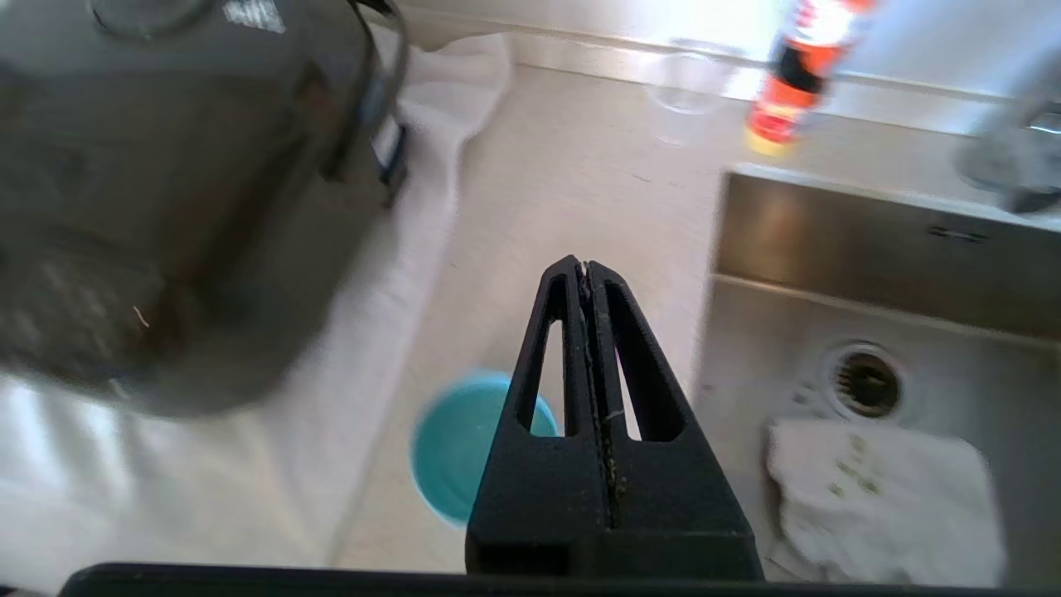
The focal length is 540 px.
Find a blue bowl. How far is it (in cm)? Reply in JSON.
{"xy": [458, 424], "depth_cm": 43.6}
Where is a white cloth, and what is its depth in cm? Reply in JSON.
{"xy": [889, 511], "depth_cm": 62.0}
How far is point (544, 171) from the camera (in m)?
0.575
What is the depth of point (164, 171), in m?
0.314
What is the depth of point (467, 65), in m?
0.603
